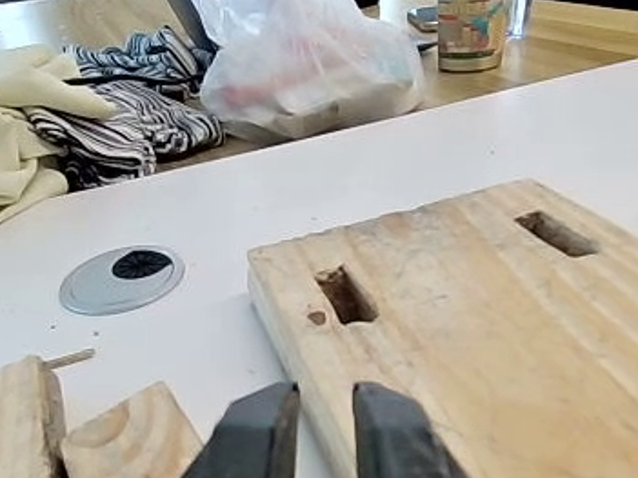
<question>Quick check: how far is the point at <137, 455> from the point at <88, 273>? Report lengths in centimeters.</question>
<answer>14.8 cm</answer>
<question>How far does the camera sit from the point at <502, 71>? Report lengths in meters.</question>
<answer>0.578 m</answer>
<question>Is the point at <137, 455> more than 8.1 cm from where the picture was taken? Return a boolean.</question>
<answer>True</answer>
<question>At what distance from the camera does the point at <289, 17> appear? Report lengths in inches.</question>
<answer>17.9 in</answer>
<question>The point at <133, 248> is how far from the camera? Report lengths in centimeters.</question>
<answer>29.3 cm</answer>
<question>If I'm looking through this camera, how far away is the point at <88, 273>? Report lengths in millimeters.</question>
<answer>276 mm</answer>
